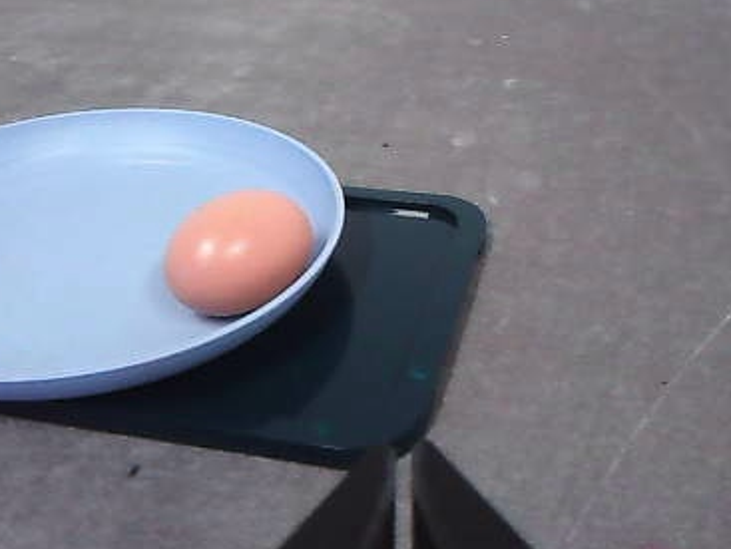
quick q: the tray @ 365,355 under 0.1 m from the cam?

No

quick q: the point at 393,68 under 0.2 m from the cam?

No

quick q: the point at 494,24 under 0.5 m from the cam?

No

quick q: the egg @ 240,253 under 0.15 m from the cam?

No

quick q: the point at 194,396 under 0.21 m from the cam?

No

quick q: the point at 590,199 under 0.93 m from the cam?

Yes

